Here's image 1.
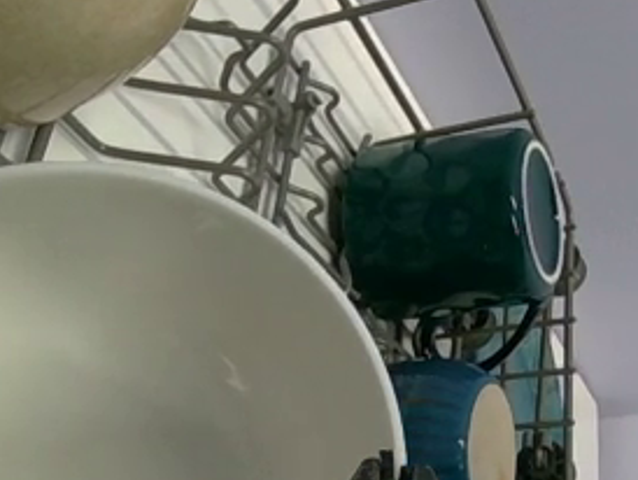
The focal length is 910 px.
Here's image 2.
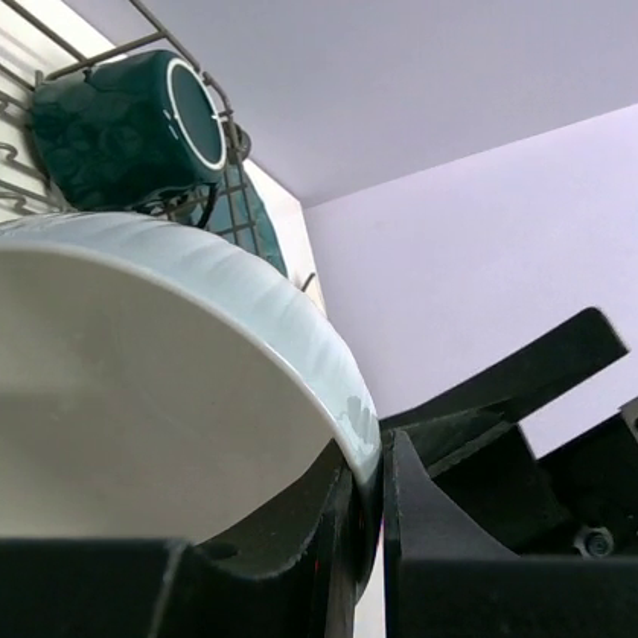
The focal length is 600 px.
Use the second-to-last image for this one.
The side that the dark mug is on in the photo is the right.
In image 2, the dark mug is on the left.
